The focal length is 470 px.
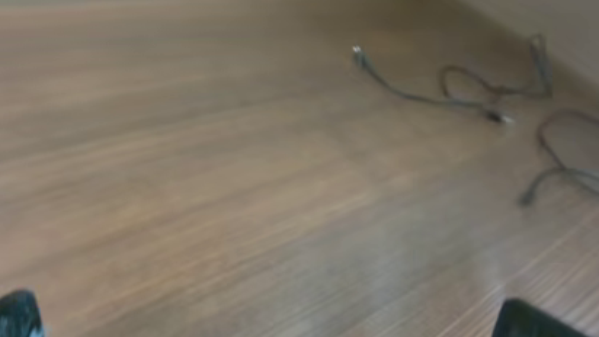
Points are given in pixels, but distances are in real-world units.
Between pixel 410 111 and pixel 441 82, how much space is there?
0.12 m

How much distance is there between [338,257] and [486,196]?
0.21 meters

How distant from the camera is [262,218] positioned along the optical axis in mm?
380

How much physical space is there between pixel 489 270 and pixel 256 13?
439mm

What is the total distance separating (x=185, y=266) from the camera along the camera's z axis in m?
0.33

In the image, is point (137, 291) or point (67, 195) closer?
point (137, 291)

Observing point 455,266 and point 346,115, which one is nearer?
point 455,266

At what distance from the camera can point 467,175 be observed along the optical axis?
1.683 feet

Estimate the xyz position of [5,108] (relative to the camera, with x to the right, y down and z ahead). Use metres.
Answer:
(-0.247, -0.050, 0.379)

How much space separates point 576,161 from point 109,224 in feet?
1.83

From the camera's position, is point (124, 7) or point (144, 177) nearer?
point (144, 177)

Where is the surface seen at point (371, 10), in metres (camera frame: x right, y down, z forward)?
(0.118, -0.261, 0.777)

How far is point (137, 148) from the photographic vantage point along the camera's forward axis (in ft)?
1.28

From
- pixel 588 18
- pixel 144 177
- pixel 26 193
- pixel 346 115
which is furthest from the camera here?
pixel 588 18

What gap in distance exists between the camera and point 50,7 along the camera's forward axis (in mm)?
504

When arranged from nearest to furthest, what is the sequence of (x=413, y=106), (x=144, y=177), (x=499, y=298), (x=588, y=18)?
(x=144, y=177), (x=499, y=298), (x=413, y=106), (x=588, y=18)

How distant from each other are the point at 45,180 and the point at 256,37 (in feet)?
1.11

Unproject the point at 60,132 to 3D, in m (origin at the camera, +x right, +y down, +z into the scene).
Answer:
(-0.198, -0.029, 0.378)

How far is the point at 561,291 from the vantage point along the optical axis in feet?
1.40

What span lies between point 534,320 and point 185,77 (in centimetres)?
44.9

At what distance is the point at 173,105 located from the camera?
0.45 m

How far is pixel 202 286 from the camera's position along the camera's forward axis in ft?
1.05

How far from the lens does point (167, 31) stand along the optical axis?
21.28 inches
